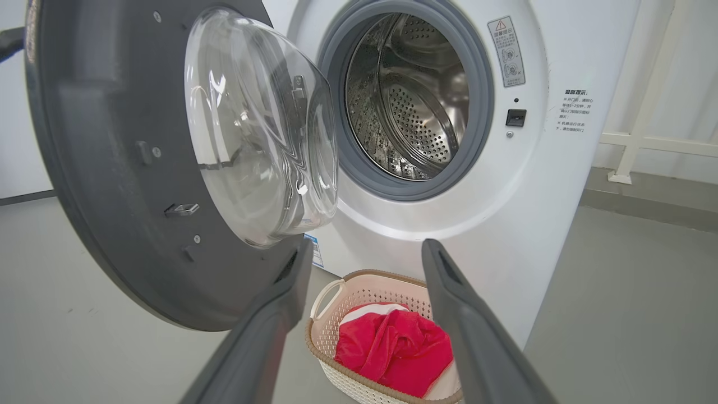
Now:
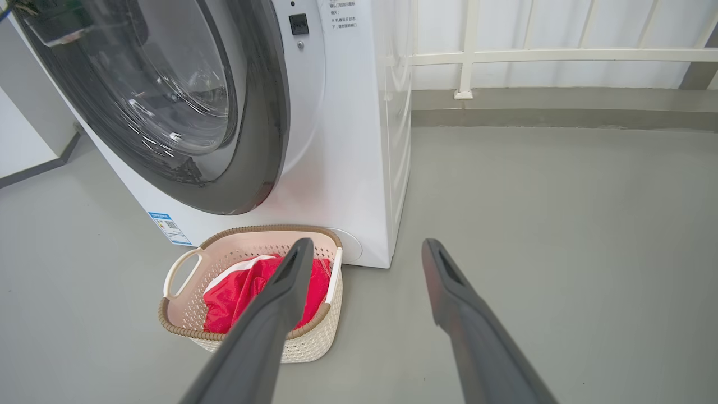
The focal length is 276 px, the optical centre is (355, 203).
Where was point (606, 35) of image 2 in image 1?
out of view
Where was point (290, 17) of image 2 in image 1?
[510, 110]
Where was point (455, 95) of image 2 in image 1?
[610, 177]
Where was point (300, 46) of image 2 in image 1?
[509, 135]
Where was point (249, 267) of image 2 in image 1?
[385, 313]
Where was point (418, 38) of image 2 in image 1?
hidden
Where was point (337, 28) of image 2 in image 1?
[560, 130]
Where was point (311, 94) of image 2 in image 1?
[501, 176]
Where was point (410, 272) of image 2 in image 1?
[543, 373]
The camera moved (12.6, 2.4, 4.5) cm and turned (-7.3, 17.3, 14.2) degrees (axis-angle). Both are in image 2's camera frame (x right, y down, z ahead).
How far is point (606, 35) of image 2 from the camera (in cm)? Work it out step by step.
Same point in image 1: out of view, so can't triangulate
Estimated depth ≈ 94.3 cm
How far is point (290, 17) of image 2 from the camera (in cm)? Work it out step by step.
Same point in image 1: (510, 110)
Lens distortion: small
With the camera's turn undone = (510, 110) rotated by (7.3, -17.3, -14.2) degrees = (391, 56)
Shift in x = 391 - 290 = 101 px
Pixels from centre = 391 - 355 = 36 px
Depth = (focal length · move right - pixels from centre · move ahead) / shift = (276 · 12.6 - 36 · 4.5) / 101 = (3477.6 - 162) / 101 = 3315.6 / 101 = 32.8 cm
